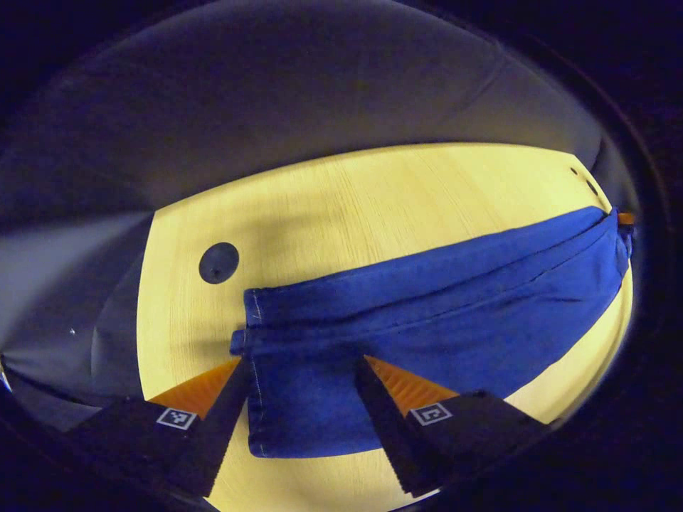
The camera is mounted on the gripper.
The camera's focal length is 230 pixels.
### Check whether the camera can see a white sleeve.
nope

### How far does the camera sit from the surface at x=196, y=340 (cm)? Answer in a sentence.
The camera's distance to the surface at x=196, y=340 comes out to 20.0 centimeters.

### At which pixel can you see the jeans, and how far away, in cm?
x=414, y=313, 19.7 centimeters

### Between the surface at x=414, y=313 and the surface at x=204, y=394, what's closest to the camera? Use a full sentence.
Of the surface at x=414, y=313 and the surface at x=204, y=394, the shallower in depth is the surface at x=204, y=394.

